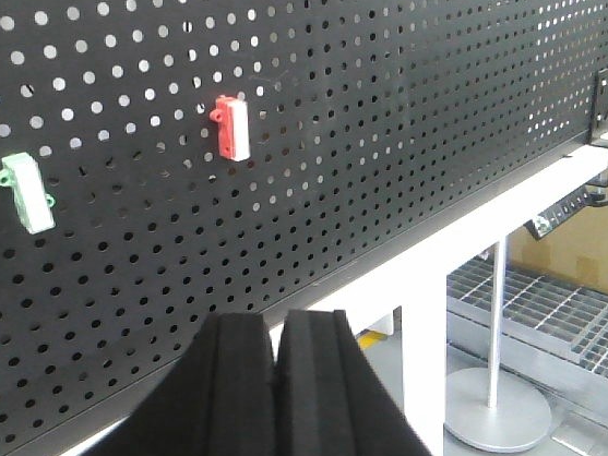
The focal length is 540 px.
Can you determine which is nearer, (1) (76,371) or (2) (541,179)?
(1) (76,371)

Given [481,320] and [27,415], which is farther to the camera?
[481,320]

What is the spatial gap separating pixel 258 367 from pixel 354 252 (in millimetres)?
382

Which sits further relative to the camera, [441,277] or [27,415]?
[441,277]

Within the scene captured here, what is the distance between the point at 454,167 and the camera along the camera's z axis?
0.534 metres

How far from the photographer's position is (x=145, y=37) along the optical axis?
0.288 metres

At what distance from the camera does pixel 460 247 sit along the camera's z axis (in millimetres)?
538

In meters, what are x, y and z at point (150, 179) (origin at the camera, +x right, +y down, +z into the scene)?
(-0.091, -0.029, 0.313)

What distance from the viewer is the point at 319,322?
0.336ft

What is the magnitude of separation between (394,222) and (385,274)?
0.158 ft

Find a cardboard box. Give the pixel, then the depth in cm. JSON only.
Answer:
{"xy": [593, 261], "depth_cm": 144.5}

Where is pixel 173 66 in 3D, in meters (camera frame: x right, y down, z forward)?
(-0.075, -0.093, 0.303)

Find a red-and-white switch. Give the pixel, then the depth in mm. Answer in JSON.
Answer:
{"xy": [234, 126], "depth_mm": 324}

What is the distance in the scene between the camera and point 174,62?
303 mm

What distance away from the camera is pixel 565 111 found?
664 mm

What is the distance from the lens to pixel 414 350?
0.580 m

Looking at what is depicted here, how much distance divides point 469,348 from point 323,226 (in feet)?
4.148

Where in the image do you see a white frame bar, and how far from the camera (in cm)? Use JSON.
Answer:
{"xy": [484, 218], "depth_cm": 57.4}

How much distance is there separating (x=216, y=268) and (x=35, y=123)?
0.152 m

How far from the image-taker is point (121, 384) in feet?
1.135
